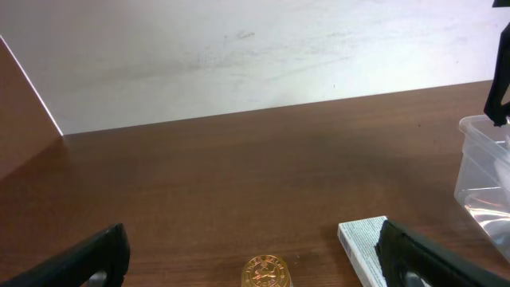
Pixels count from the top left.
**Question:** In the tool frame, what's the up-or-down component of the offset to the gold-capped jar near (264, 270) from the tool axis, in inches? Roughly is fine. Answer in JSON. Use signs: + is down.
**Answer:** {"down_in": 4}

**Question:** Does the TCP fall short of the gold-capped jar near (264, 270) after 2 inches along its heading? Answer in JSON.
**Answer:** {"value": true}

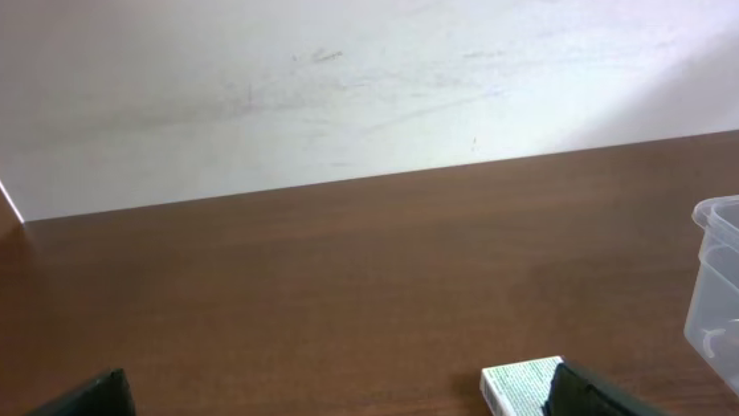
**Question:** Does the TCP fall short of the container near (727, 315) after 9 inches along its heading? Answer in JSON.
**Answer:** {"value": false}

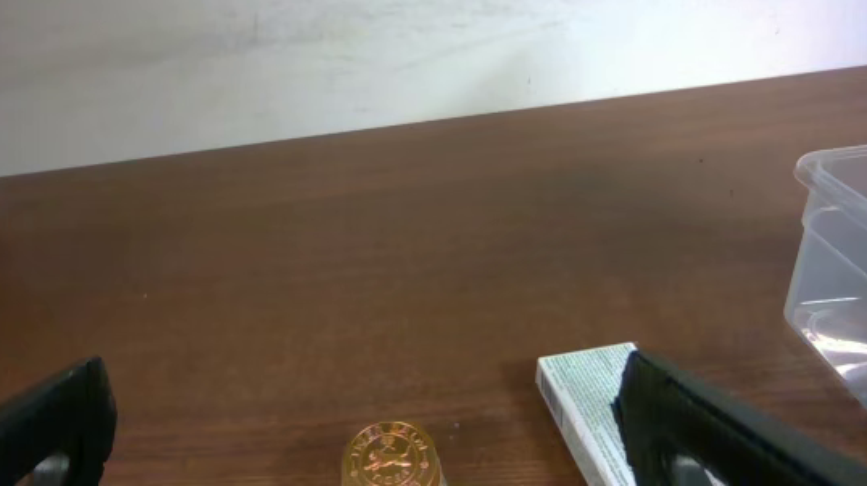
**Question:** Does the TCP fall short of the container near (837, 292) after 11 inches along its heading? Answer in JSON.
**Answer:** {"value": false}

